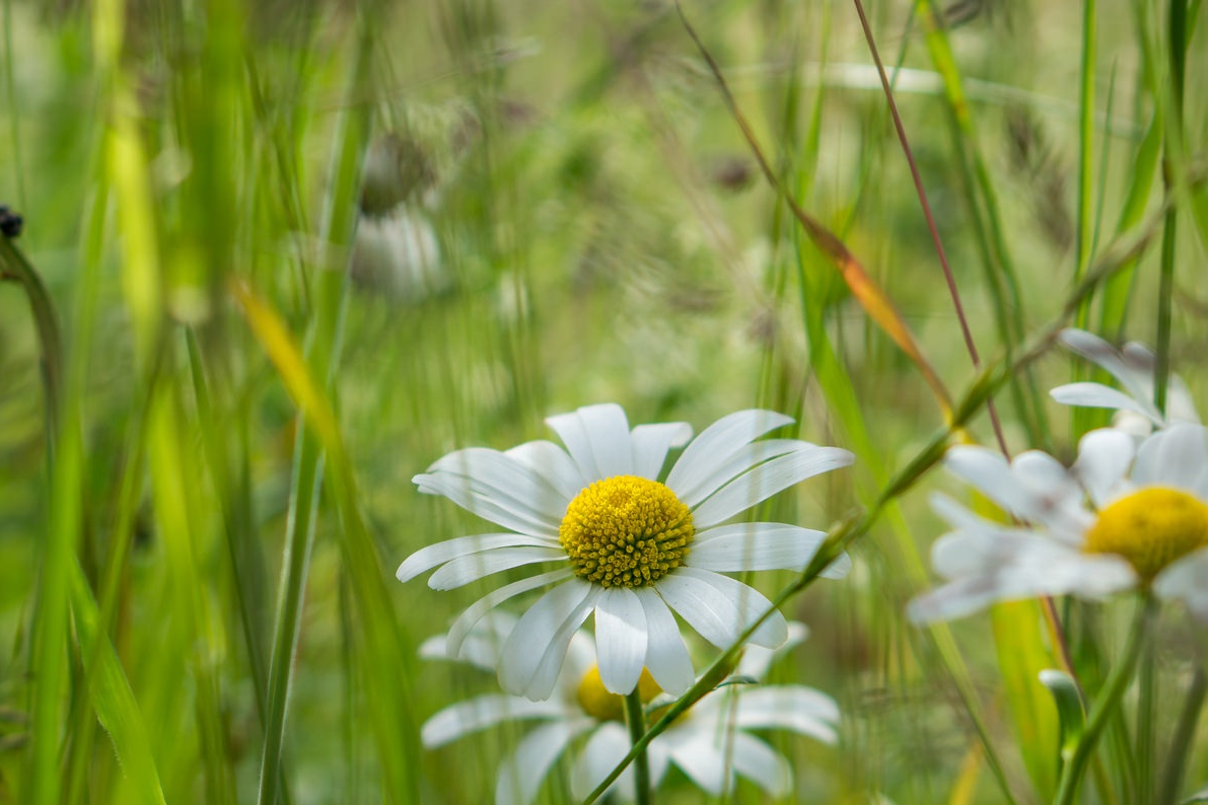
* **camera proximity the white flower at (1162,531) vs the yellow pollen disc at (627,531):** The white flower
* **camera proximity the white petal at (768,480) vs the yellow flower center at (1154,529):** The yellow flower center
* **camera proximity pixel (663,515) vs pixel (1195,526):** Pixel (1195,526)
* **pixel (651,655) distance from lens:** 17.3 centimeters
